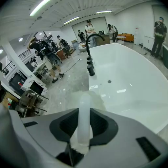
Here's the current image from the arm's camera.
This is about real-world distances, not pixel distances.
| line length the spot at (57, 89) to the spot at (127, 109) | 1.68 m |
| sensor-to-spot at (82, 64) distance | 1.85 m |
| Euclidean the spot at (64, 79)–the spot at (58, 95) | 0.62 m |
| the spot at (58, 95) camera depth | 1.22 m |
